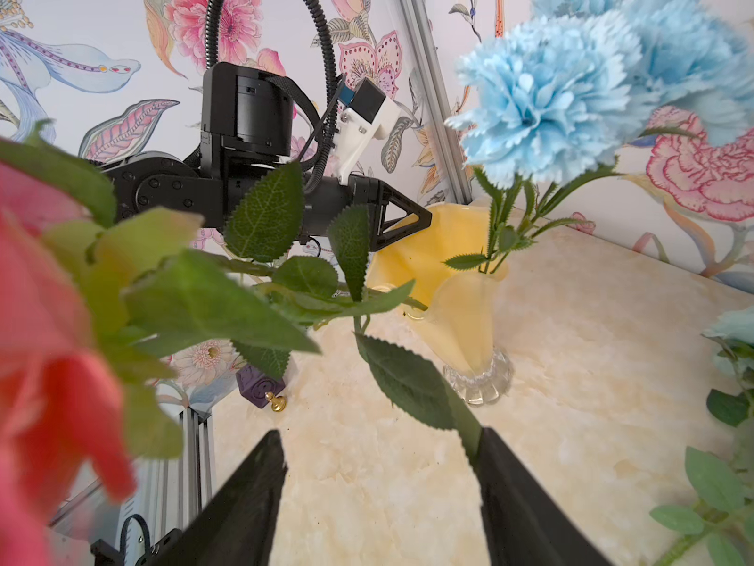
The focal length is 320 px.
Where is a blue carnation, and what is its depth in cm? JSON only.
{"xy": [557, 112], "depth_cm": 12.0}
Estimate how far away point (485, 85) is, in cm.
12.6
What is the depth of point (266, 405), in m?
0.571
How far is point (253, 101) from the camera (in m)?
0.243
